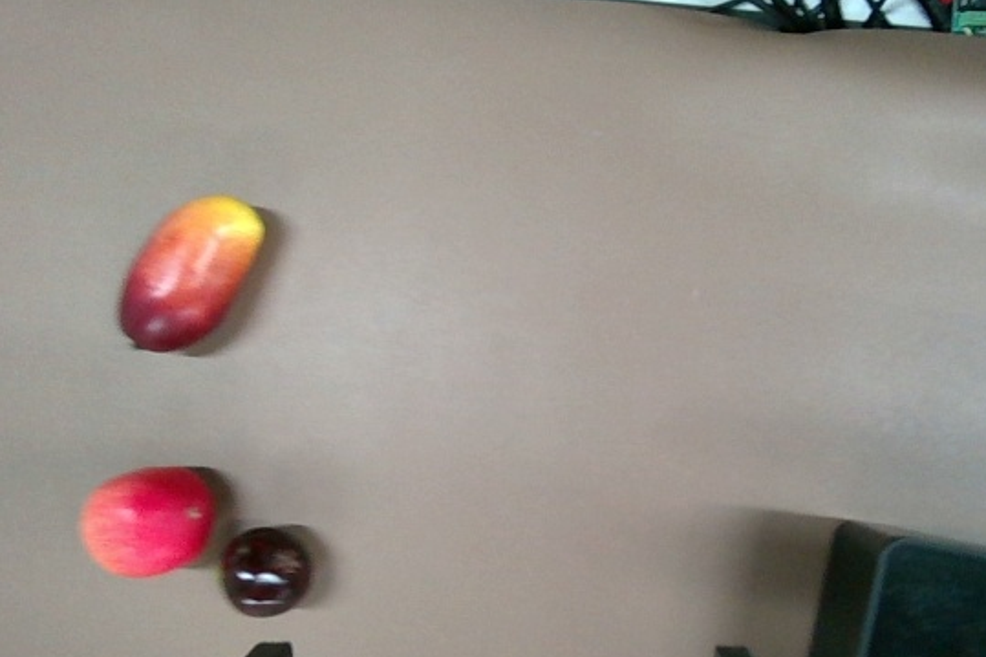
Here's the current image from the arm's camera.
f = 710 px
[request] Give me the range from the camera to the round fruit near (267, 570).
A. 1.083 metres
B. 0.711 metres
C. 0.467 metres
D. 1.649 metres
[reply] C
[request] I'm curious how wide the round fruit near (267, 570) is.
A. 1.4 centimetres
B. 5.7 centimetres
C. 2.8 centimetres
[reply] B
